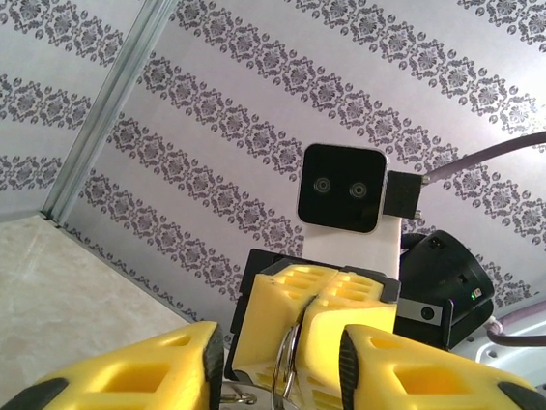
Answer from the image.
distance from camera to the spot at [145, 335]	0.590m.
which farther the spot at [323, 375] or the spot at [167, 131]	The spot at [167, 131].
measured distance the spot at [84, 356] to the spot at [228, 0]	0.630m.
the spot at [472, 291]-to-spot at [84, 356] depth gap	0.245m.
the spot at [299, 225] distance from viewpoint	0.717m.
